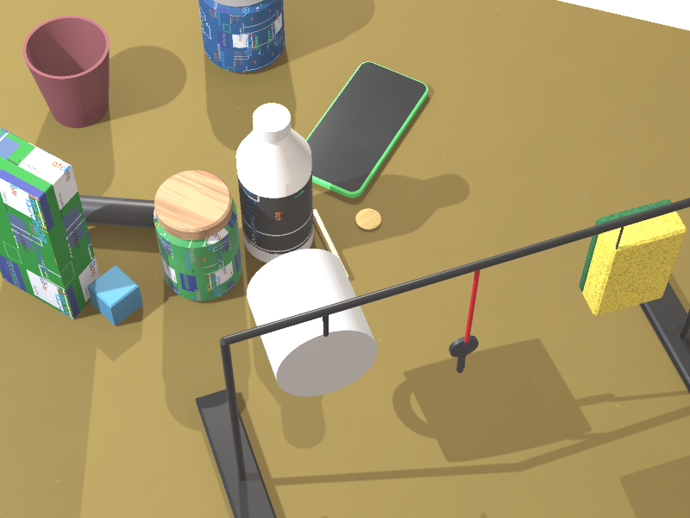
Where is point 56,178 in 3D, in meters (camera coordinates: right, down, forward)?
(-0.218, -0.061, 1.027)

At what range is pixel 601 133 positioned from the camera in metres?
1.274

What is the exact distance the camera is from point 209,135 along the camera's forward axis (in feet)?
4.165

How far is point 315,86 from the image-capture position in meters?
1.305

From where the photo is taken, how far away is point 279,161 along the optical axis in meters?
1.088

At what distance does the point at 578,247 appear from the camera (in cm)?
120.0

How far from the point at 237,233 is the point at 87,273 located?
131 millimetres

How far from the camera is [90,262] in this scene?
1.133m

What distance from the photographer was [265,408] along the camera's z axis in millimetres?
1108

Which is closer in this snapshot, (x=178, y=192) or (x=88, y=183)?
(x=178, y=192)

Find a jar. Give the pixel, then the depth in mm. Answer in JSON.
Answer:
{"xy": [197, 235], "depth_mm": 1085}

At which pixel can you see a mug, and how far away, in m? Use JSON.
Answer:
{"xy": [305, 342], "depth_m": 0.929}

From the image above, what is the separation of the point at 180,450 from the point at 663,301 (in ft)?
1.388

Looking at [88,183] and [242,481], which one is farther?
[88,183]

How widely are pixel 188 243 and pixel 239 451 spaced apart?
0.180 meters

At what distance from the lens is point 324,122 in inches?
49.96

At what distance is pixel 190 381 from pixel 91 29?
1.146 feet

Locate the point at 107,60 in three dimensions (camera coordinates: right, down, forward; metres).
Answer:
(-0.214, -0.179, 1.226)

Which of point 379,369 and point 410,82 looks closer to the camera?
point 379,369
